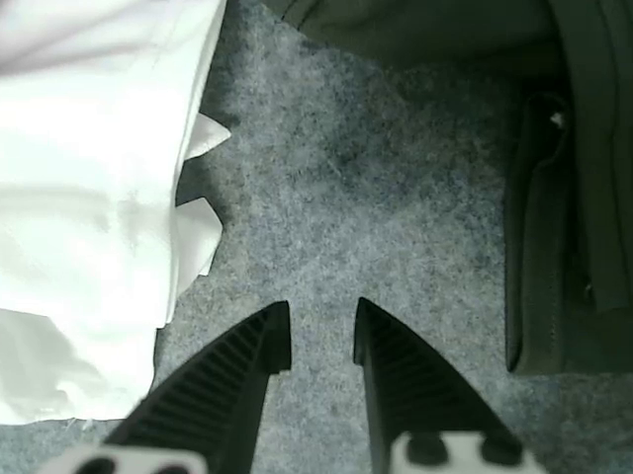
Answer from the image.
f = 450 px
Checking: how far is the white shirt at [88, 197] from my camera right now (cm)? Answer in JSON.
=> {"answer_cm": 13.9}
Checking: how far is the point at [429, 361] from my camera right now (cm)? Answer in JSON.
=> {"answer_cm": 10.3}
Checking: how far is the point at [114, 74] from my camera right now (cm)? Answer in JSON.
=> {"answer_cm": 13.0}
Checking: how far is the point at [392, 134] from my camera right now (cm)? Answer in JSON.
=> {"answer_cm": 16.4}
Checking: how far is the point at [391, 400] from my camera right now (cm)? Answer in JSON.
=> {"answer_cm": 9.0}
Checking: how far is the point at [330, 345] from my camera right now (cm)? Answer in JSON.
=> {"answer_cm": 18.6}
